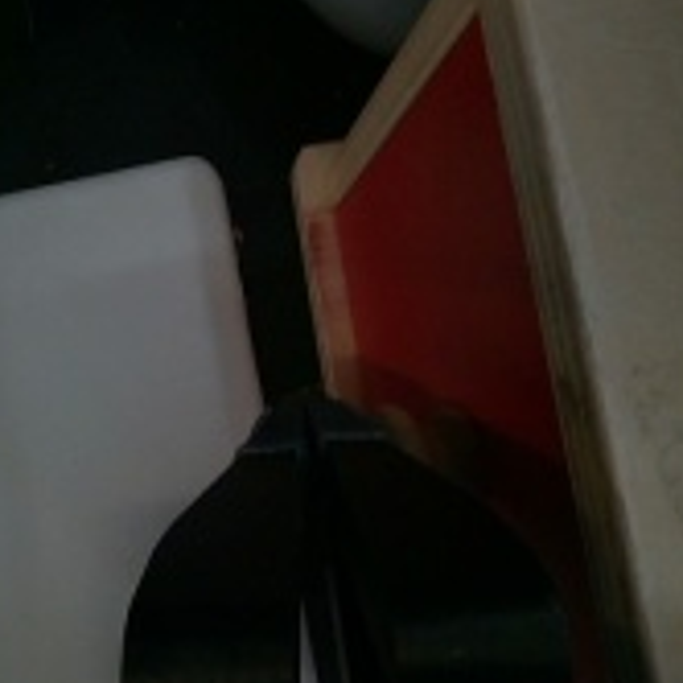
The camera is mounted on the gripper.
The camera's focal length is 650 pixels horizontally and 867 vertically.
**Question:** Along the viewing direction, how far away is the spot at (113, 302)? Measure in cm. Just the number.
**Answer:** 16.8

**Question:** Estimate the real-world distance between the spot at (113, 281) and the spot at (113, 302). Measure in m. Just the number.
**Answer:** 0.004

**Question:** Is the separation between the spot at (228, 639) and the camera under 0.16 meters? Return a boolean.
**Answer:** true

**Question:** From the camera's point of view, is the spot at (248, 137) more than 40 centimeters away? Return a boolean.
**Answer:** false

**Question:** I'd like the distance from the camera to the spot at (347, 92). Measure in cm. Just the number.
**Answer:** 20.3

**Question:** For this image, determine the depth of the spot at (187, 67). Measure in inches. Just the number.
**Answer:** 7.2

